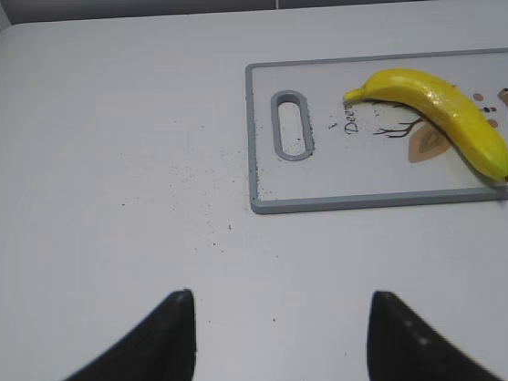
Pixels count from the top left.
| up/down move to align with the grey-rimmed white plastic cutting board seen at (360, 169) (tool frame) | 2.0 inches down |
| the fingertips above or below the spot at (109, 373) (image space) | Above |
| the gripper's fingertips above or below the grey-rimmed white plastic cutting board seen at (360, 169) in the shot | Below |
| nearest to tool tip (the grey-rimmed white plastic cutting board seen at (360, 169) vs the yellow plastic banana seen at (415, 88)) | The grey-rimmed white plastic cutting board |
